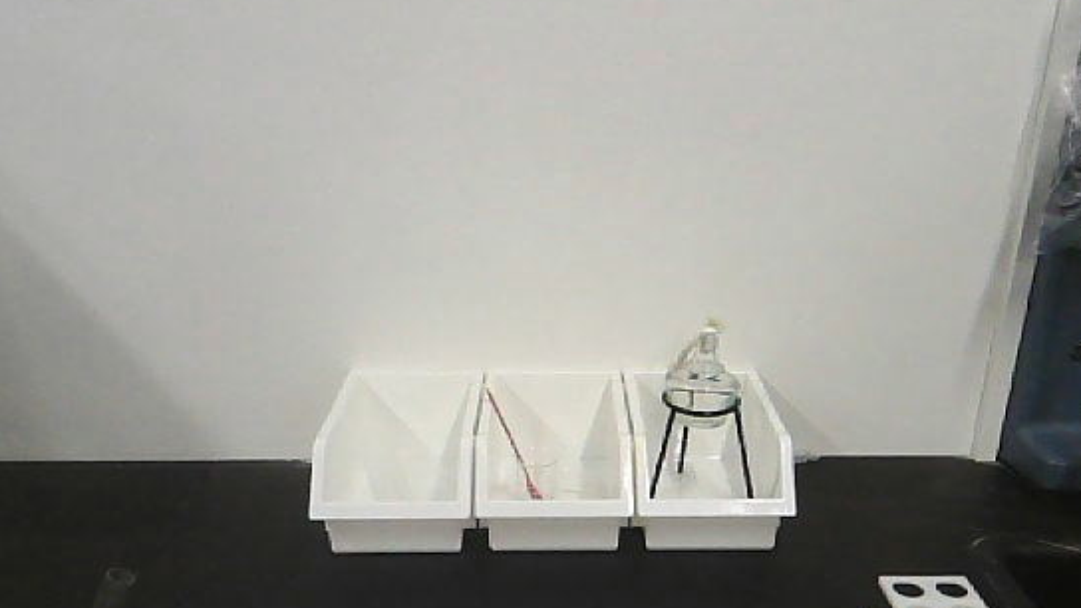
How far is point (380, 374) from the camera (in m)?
1.11
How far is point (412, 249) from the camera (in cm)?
106.4
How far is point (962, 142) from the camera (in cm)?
103.4
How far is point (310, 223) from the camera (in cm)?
105.3
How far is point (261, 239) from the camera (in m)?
1.06
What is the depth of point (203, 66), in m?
0.99
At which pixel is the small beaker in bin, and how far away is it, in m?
(531, 475), 1.061 m
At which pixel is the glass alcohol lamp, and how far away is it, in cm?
(700, 390), 104.1 cm
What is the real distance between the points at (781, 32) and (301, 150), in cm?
51.0
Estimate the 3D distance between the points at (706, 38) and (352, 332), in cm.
48.8
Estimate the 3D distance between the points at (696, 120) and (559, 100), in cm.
14.4
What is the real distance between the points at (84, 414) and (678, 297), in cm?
70.5
